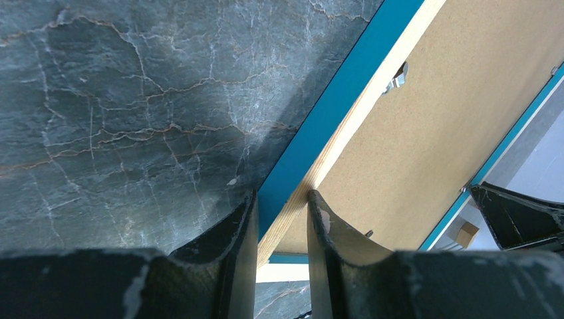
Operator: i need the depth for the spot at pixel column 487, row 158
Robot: approximately 37.4 centimeters
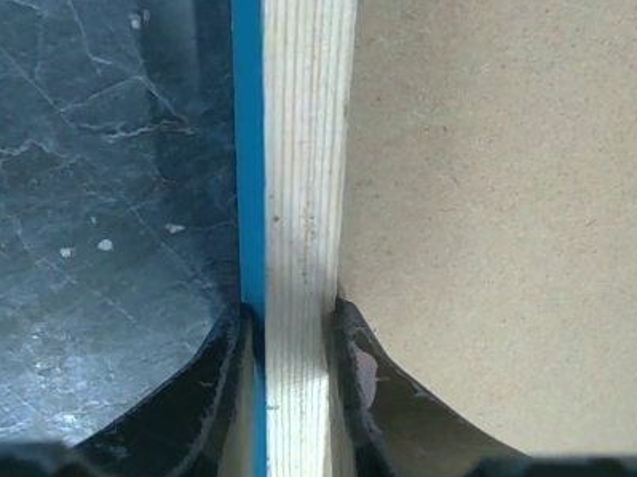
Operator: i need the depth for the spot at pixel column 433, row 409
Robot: approximately 8.8 centimeters
